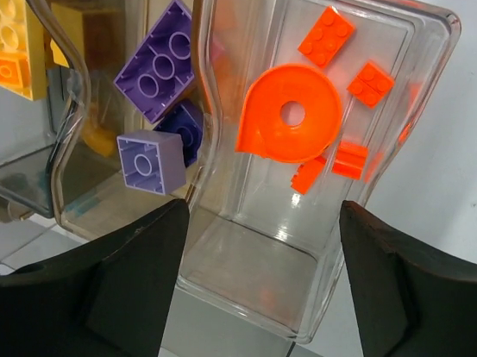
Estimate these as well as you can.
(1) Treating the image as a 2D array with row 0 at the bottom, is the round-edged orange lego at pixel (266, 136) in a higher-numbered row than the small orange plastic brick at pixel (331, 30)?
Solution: no
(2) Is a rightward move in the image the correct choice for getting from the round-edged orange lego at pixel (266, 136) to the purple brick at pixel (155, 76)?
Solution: no
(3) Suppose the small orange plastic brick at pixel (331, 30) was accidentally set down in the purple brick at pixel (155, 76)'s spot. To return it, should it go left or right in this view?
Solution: right
